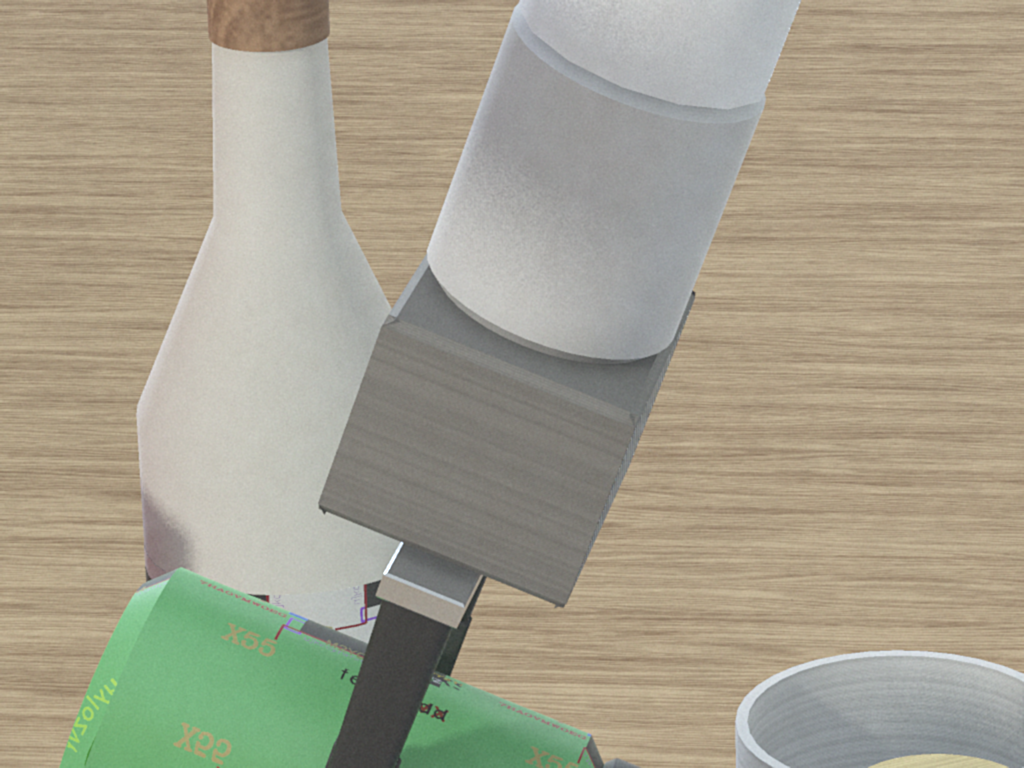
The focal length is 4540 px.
Could you estimate how far the spot at [747, 752] is from the camera?
[A] 5.2 m [B] 1.2 m [C] 2.5 m
[B] 1.2 m
Could you estimate how far the spot at [599, 372] is from the camera?
[A] 1.6 m [B] 4.8 m [C] 2.8 m [D] 0.9 m
[D] 0.9 m
Could you estimate how far the spot at [796, 699] is from the camera?
[A] 3.6 m [B] 1.2 m [C] 6.3 m [D] 2.1 m
[B] 1.2 m
Could you estimate how far the spot at [721, 497] is from the camera?
[A] 3.9 m [B] 7.5 m
[A] 3.9 m
Could you estimate how far the spot at [955, 716] is from the camera?
[A] 1.7 m [B] 1.2 m
[B] 1.2 m
Could you estimate how far the spot at [510, 14] is from the camera?
[A] 5.3 m [B] 3.0 m [C] 1.7 m
[A] 5.3 m
How far from the camera would you say the spot at [809, 163] is?
[A] 9.5 m [B] 2.4 m [C] 19.0 m [D] 4.7 m
[D] 4.7 m
Please estimate how far the spot at [599, 372] lies from the spot at [721, 497].
[A] 6.4 m [B] 3.0 m
[B] 3.0 m
